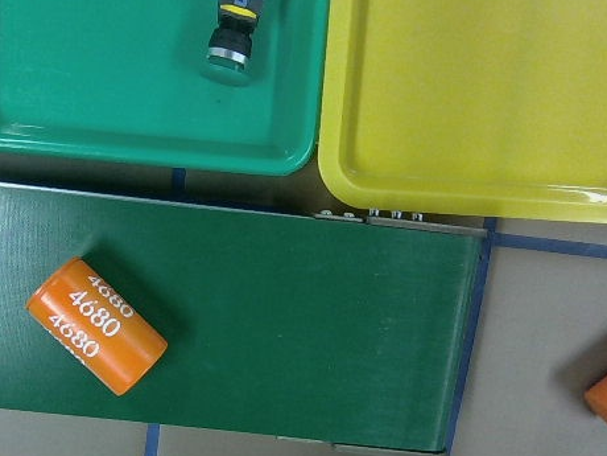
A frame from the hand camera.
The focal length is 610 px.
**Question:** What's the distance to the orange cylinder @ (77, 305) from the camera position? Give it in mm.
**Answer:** 382

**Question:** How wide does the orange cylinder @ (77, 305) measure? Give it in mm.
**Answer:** 46

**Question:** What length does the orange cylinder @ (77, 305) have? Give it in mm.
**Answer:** 84

